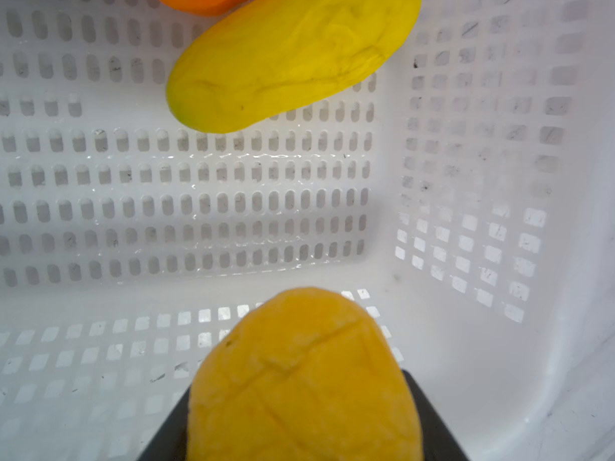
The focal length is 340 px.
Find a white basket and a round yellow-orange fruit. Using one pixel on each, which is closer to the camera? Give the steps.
White basket: at (36, 212), depth ≈ 17.1 cm
Round yellow-orange fruit: at (304, 422), depth ≈ 6.1 cm
Comparison: 6.1 < 17.1
Closer to the camera: round yellow-orange fruit
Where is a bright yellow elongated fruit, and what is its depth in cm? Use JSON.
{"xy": [311, 36], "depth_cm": 13.4}
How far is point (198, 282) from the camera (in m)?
0.20
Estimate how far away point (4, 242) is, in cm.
17.1
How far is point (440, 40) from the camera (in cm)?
17.3
